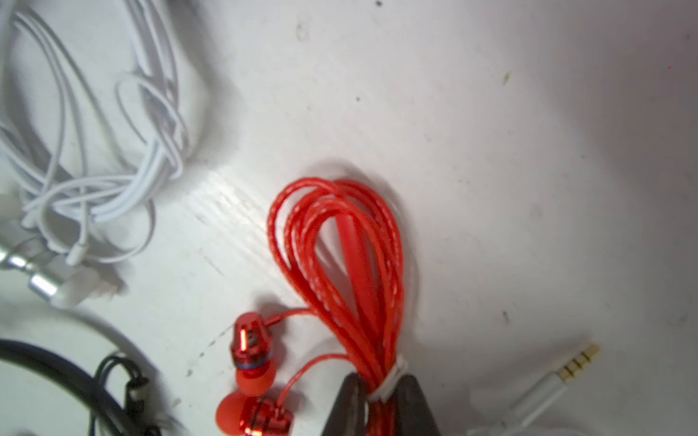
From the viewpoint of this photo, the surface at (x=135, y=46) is 8 centimeters away.
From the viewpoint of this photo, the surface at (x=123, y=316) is 11 centimeters away.
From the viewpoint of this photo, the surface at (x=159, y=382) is 11 centimeters away.
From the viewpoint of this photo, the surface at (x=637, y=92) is 7 centimeters away.
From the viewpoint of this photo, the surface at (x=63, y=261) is 10 centimeters away.
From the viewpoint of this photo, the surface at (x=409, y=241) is 9 centimeters away.
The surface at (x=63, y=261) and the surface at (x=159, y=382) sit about 5 centimeters from each other.
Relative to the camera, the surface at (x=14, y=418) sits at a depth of 13 centimeters.
